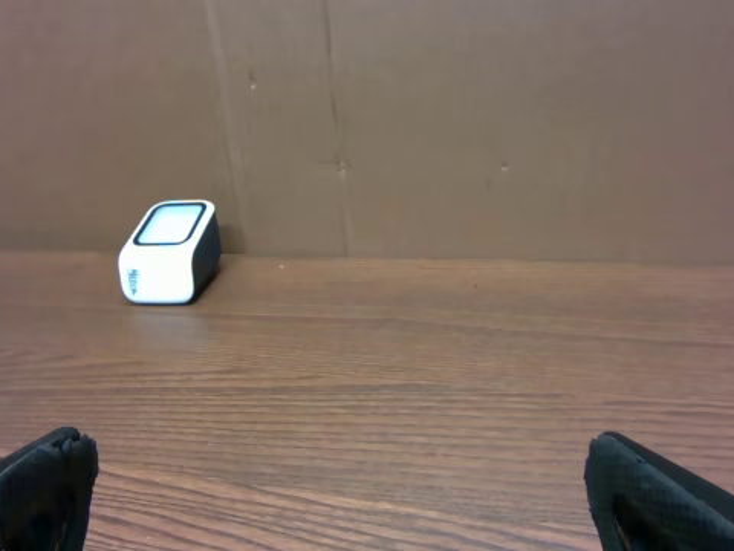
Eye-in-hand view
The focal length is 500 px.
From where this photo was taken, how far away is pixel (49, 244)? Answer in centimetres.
78.3 centimetres

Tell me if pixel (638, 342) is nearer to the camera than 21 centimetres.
No

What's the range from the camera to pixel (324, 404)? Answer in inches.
15.4 inches

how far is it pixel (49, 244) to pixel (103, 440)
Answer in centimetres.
55.0 centimetres

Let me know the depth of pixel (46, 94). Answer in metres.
0.664 metres

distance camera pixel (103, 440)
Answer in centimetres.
36.8 centimetres

